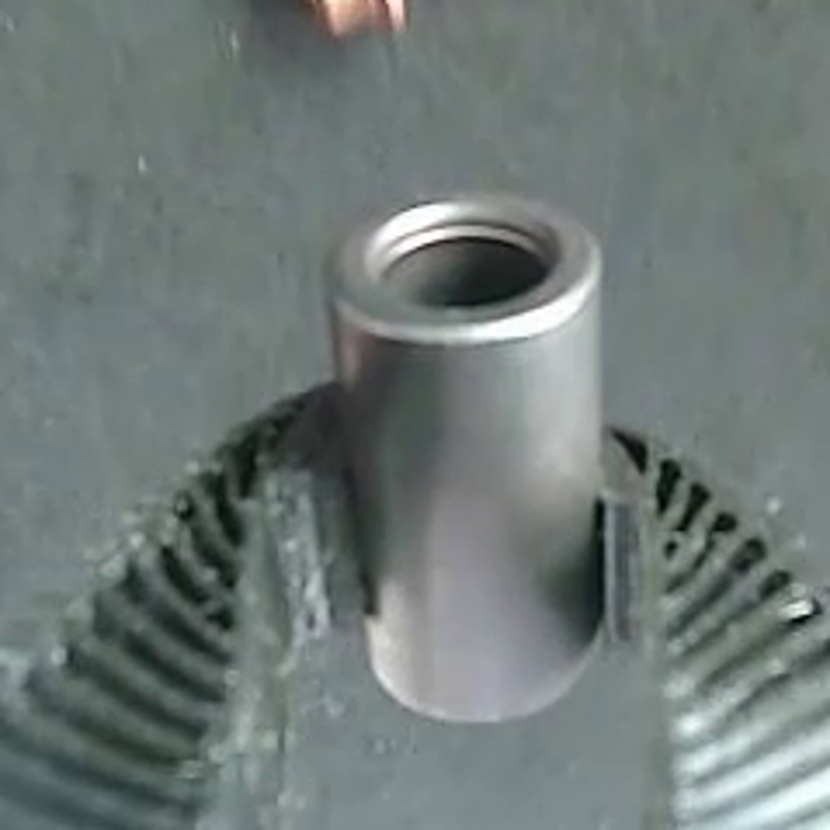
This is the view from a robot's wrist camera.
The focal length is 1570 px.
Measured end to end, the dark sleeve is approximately 1.6 in.
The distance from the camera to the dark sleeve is 4.2 in.
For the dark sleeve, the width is 0.8 in.
